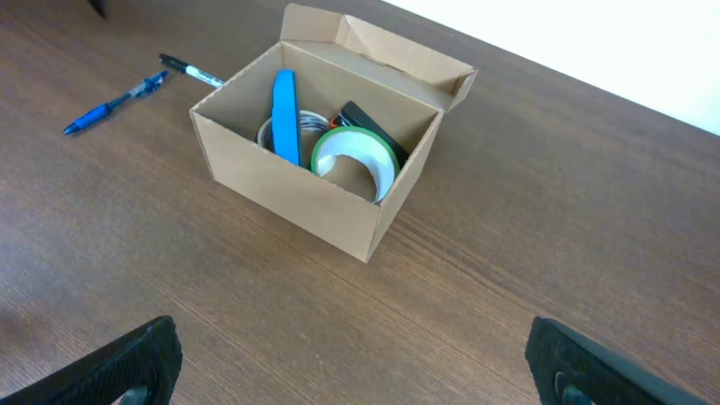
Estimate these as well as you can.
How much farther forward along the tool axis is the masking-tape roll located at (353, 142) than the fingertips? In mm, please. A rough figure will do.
294 mm.
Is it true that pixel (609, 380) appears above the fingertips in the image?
No.
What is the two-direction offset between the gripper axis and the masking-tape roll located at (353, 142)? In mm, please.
Left 5 mm; down 29 mm.
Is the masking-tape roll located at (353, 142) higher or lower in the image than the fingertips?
Higher.
